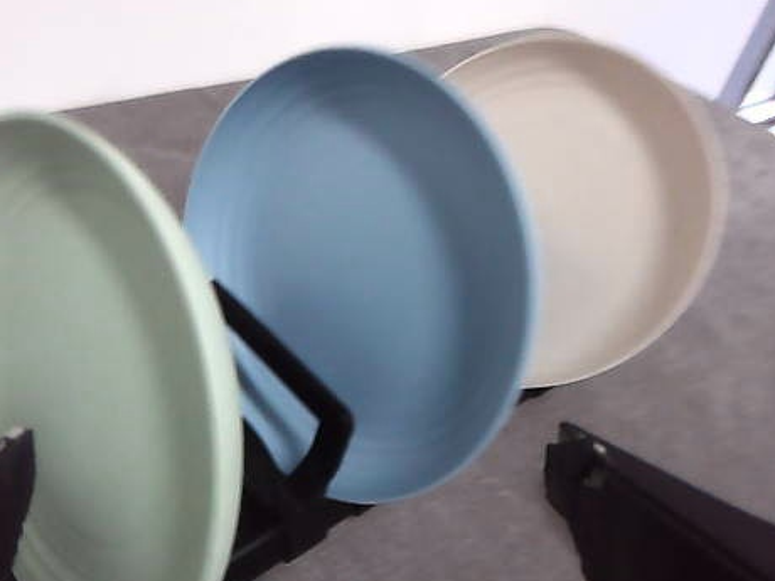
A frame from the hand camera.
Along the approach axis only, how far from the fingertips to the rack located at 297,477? Around 18.7 centimetres
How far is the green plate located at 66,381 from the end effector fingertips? Around 17.9 centimetres
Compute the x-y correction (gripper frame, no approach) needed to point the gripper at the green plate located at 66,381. 8.6 centimetres left, 5.9 centimetres down
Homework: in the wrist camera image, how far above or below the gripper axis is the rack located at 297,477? 13.0 centimetres down
